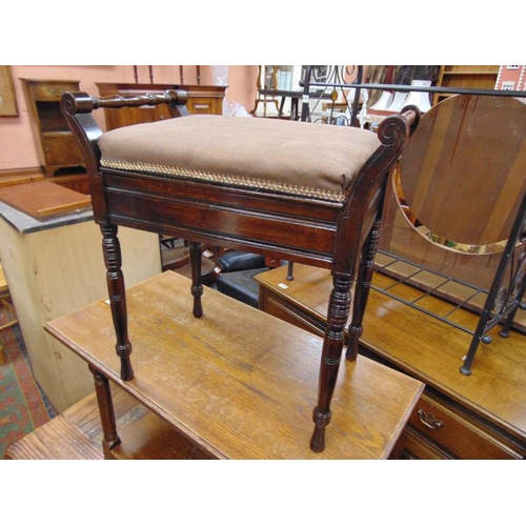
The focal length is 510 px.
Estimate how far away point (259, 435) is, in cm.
102.4
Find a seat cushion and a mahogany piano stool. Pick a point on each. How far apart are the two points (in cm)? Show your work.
Seat cushion: at (244, 153), depth ≈ 86.3 cm
Mahogany piano stool: at (244, 204), depth ≈ 89.8 cm
Offset across the image ≈ 8.3 cm
Depth offset = 89.8 - 86.3 = 3.5 cm
Total distance = sqrt(offset across the image^2 + depth offset^2) = sqrt(8.3^2 + 3.5^2) = 9.0 cm
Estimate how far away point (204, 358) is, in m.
1.243
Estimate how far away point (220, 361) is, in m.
1.232
